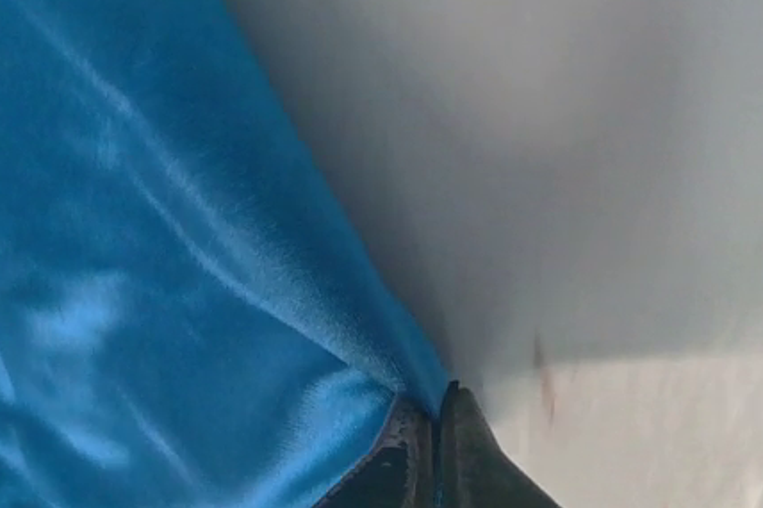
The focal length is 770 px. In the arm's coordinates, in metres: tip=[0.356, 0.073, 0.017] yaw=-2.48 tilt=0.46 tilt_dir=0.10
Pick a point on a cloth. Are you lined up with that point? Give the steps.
Cloth: at (13, 204)
Where the gripper would land: (453, 375)
Offset right in the image ≈ -0.105 m
Offset up in the image ≈ 0.020 m
Image right, in the arm's axes = (cos(yaw), sin(yaw)) = (cos(-2.48), sin(-2.48)) = (-0.789, -0.614)
Image up, in the arm's axes = (-sin(yaw), cos(yaw)) = (0.614, -0.789)
Move = offset right × image right + offset up × image up = -0.105 × (-0.789, -0.614) + 0.020 × (0.614, -0.789) = (0.095, 0.049) m
Target = tip + move = (0.356, 0.073) + (0.095, 0.049) = (0.451, 0.122) m
Length of the move = √(0.095² + 0.049²) = 0.107 m
Lined up (within 0.02 m)? 0.107 ≥ 0.02, so no
